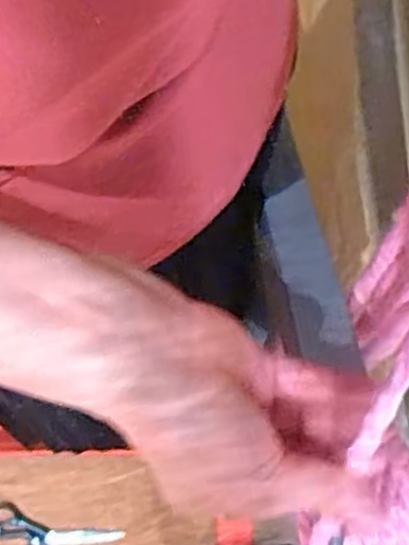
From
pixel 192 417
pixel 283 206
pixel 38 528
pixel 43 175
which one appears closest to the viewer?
pixel 192 417

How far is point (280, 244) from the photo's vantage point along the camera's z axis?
509mm

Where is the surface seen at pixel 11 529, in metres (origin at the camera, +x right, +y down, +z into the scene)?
(-0.266, 0.354, 1.000)

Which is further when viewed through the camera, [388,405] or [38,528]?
[38,528]

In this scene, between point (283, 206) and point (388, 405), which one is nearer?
point (388, 405)

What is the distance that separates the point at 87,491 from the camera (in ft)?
3.37

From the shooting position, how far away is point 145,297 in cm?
28.4

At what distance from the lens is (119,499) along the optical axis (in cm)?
102.5

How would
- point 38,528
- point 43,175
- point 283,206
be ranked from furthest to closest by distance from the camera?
point 38,528 > point 283,206 > point 43,175

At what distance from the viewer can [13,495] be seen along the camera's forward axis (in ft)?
3.33

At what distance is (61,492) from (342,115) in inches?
29.17

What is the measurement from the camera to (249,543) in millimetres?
1026

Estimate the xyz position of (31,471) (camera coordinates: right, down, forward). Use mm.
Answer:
(-244, 280, 1031)

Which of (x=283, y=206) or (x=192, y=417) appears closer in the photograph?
(x=192, y=417)

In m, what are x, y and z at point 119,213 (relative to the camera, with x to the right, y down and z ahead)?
(-0.047, -0.032, 0.415)

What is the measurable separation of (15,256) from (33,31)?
0.302ft

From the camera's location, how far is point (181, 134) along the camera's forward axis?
1.344 ft

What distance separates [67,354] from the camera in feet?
0.89

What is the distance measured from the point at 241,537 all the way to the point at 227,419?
80.4 cm

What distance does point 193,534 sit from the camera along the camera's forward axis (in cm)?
101.2

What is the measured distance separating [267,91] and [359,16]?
87.2 cm

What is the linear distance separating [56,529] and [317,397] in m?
0.78

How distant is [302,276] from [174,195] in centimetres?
10.7
